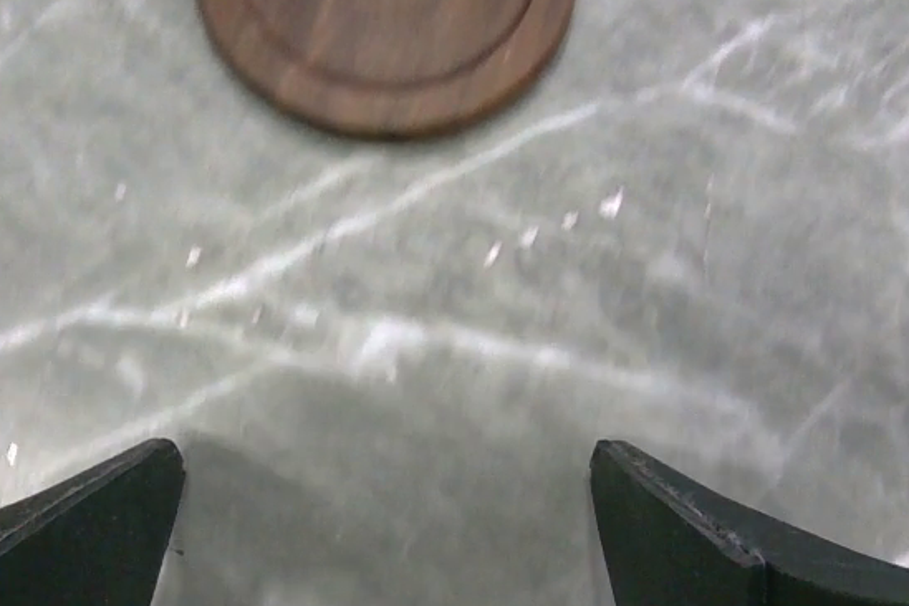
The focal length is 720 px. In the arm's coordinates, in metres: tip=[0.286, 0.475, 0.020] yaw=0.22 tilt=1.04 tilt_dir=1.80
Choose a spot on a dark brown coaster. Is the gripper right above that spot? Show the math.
Dark brown coaster: pixel (386, 38)
Going straight down, the gripper lands at: (386, 457)
Offset right in the picture: about 0.000 m
Offset up in the picture: about 0.094 m
Picture right, in the arm's axes = (cos(yaw), sin(yaw)) = (cos(0.22), sin(0.22)) = (0.976, 0.218)
Picture up, in the arm's axes = (-sin(yaw), cos(yaw)) = (-0.218, 0.976)
Move = offset right * picture right + offset up * picture up = 0.000 * (0.976, 0.218) + 0.094 * (-0.218, 0.976) = (-0.020, 0.092) m
New position = tip + move = (0.286, 0.475) + (-0.020, 0.092) = (0.266, 0.567) m
Distance to move = sqrt((-0.020)^2 + 0.092^2) = 0.094 m
Lined up (within 0.02 m)? 0.094 >= 0.02, so no
